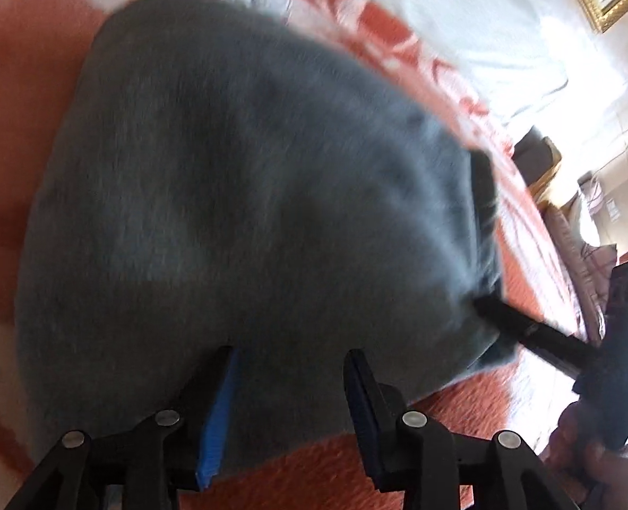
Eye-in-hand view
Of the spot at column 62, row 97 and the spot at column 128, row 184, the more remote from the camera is the spot at column 62, row 97.
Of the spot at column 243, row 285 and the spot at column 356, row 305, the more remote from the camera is the spot at column 356, row 305.
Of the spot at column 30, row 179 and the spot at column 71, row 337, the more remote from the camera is the spot at column 30, row 179.
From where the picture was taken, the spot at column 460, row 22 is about 19.8 inches away.
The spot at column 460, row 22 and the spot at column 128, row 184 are 28.2 inches apart.
